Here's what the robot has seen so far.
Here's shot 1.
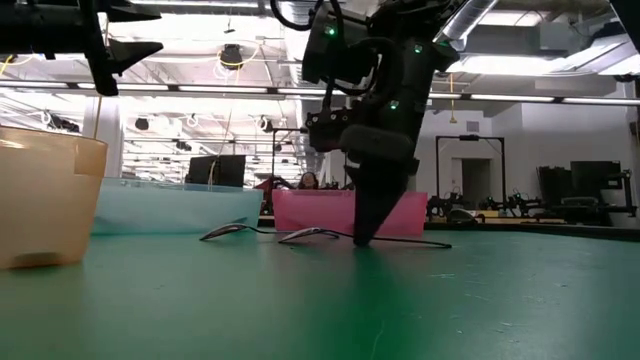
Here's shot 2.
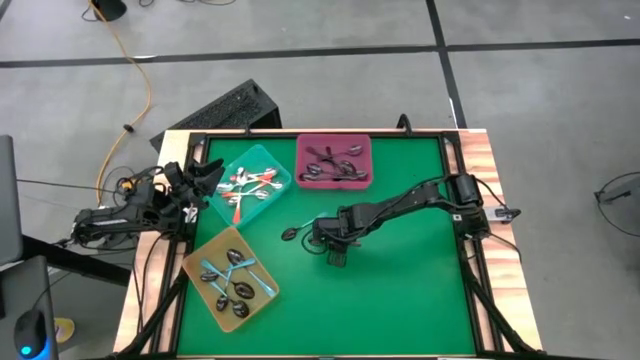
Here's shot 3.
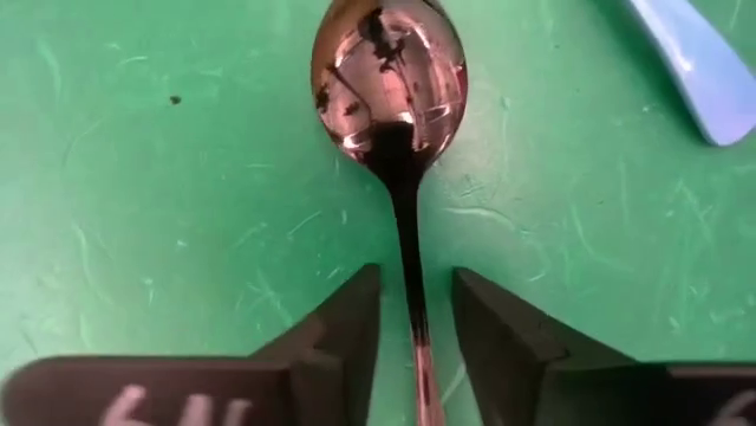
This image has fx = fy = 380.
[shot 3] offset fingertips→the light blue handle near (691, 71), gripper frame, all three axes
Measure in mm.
right by 66 millimeters, up by 56 millimeters, forward by 5 millimeters
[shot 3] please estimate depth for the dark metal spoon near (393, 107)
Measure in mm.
82 millimeters
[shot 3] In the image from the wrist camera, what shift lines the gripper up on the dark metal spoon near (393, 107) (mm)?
left by 8 millimeters, up by 49 millimeters
